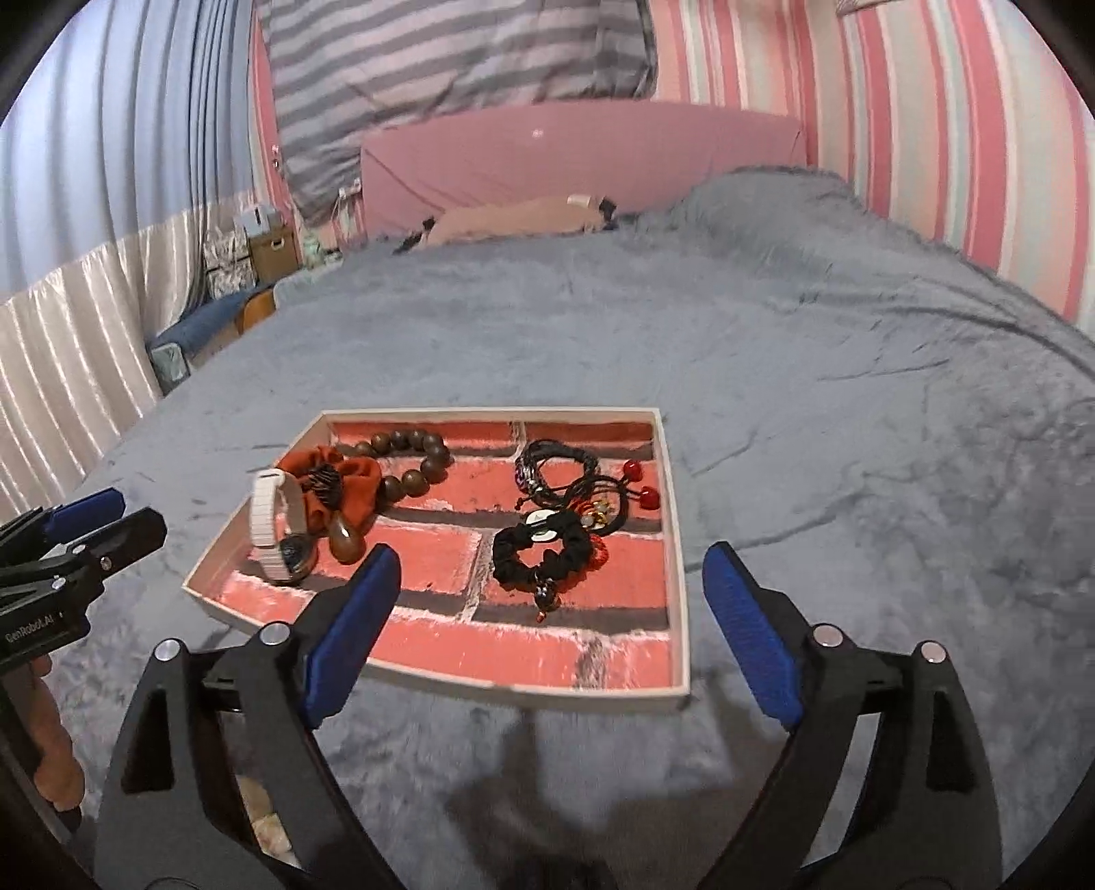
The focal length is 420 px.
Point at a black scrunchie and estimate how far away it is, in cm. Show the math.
Location: (511, 573)
Opposite edges: (493, 567), (589, 536)
Span in the image = sqrt((589 - 493)^2 + (567 - 536)^2) = 101 px
True span ≈ 6.2 cm
Distance = focal length * true span / span in the image = 420 * 6.2 / 101 = 25.8 cm
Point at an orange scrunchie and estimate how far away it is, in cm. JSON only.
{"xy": [359, 474], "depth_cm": 30.3}
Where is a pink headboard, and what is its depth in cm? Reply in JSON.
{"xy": [640, 155], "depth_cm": 142.1}
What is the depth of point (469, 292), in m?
0.79
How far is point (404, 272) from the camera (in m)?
1.04
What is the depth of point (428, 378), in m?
0.50
